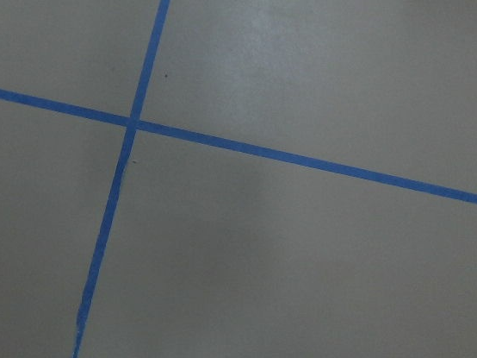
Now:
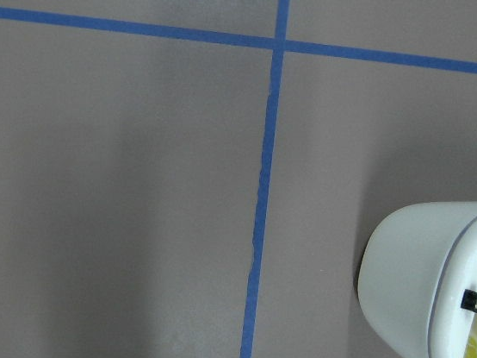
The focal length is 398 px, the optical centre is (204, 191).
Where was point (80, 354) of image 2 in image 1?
out of view
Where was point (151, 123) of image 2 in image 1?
[407, 266]
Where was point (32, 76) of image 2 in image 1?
[305, 213]
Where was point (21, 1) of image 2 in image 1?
[299, 147]
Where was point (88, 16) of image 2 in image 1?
[356, 167]
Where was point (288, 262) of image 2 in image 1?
out of view
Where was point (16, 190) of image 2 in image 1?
[284, 316]
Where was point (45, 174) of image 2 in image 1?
[311, 304]
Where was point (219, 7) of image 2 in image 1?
[465, 170]
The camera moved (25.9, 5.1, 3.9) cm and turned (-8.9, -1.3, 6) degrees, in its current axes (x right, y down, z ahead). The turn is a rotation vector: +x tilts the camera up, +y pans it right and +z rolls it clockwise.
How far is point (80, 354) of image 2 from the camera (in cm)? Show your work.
Match in image 1: out of view, so can't triangulate
Depth by eye ≈ 35.4 cm
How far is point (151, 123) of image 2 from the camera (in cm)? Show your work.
Match in image 1: (407, 266)
Lens distortion: small
With the camera's turn undone = (407, 266) rotated by (8.9, 1.3, -6) degrees = (419, 182)
Disparity in x = 419 − 151 = 268 px
Pixels from centre = 419 − 204 = 215 px
Depth = (focal length × move right − pixels from centre × move ahead) / disparity = (398 × 25.9 − 215 × 3.9) / 268 = (10308.2 − 838.5) / 268 = 9469.7 / 268 = 35.3 cm
